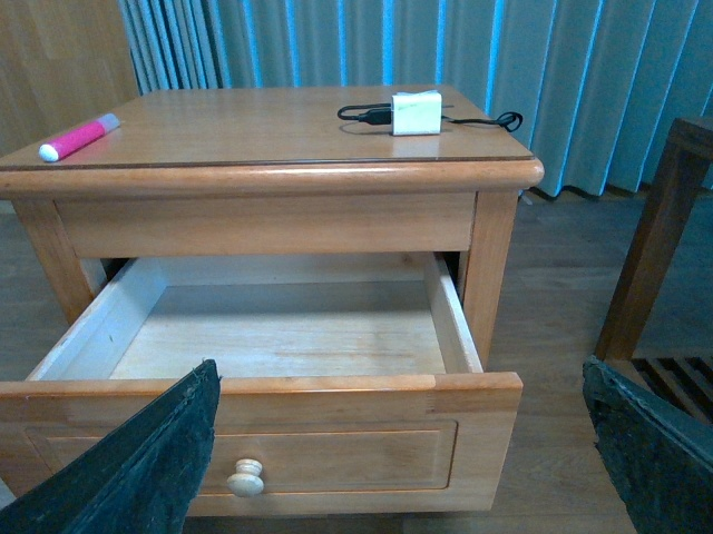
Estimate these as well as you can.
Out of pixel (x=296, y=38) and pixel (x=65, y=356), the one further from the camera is pixel (x=296, y=38).
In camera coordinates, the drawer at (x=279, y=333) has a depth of 49 cm.
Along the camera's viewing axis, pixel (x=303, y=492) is 33 cm out.
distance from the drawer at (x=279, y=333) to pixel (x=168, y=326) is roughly 13 cm
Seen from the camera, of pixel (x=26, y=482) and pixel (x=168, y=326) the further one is pixel (x=168, y=326).
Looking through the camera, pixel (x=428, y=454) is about 31 cm away.
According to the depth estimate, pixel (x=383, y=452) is 31 cm from the camera.
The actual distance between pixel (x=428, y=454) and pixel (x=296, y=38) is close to 132 cm.
